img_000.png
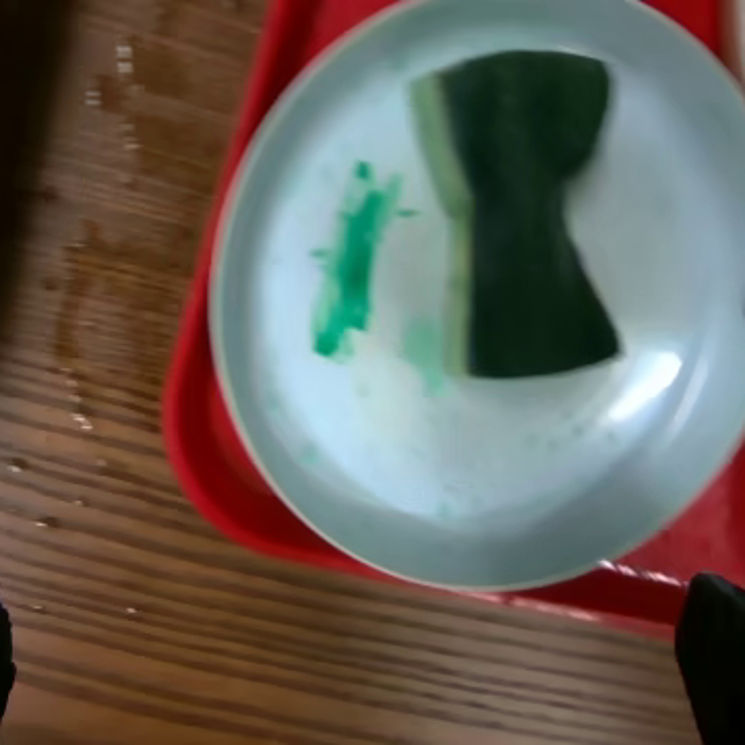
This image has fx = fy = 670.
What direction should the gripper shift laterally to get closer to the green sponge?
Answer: Right
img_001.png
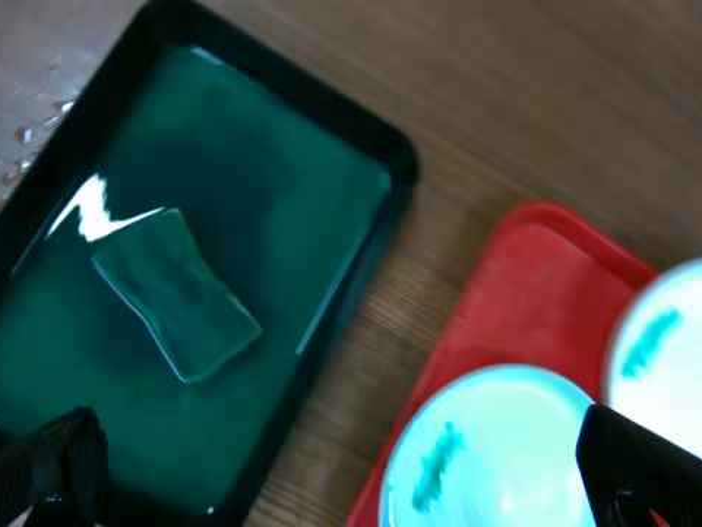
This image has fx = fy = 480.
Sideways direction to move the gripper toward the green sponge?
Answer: Left
